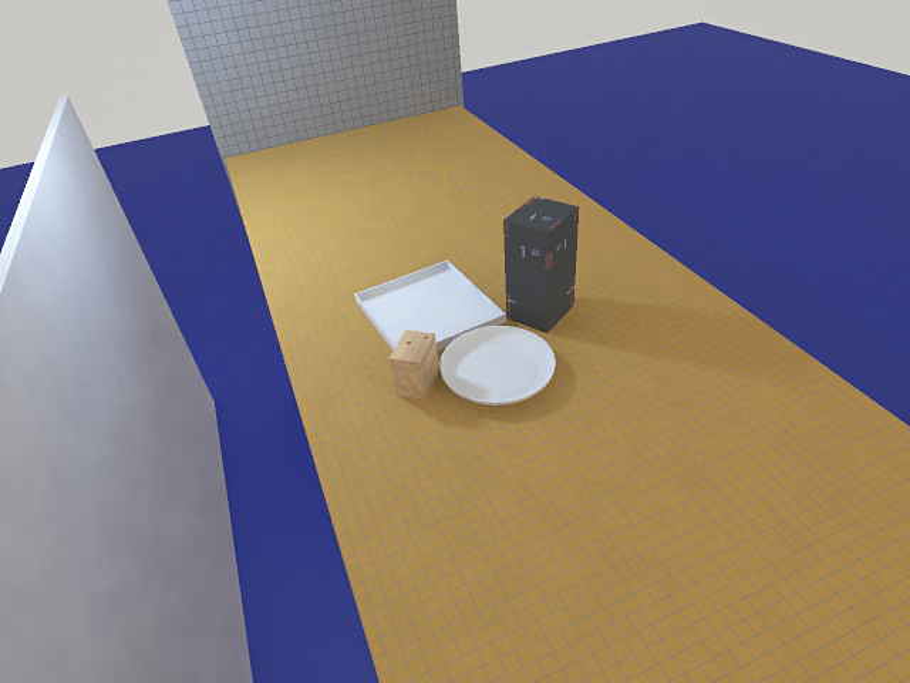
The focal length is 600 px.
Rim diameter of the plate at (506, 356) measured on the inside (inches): 7.0
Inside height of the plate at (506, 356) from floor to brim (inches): 0.8
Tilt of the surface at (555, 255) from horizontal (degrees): 90
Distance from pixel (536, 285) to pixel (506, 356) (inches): 4.9
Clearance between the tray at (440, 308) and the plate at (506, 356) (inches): 0.5
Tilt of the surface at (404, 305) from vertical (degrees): 90
